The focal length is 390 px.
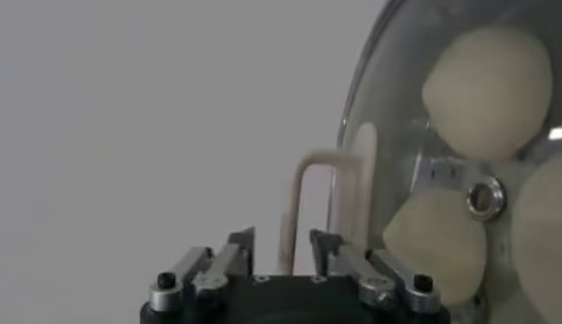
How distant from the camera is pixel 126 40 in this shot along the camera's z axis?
0.520 m

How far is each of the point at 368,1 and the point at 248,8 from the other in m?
0.179

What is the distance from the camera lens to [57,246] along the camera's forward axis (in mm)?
492

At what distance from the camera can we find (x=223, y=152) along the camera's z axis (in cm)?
51.9

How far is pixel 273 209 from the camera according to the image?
1.718 feet

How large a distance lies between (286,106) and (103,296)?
1.137 feet

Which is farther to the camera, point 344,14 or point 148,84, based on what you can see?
point 344,14

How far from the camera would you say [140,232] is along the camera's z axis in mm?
495

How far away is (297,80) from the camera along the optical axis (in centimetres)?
54.8

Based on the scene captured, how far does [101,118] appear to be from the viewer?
1.668ft

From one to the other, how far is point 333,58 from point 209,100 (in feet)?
0.616

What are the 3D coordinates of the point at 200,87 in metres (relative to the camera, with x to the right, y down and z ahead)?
(-0.109, -0.101, 0.525)

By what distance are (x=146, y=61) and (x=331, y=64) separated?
258 mm

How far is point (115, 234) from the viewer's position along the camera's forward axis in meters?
0.494

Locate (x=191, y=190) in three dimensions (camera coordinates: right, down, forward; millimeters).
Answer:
(-117, 37, 507)
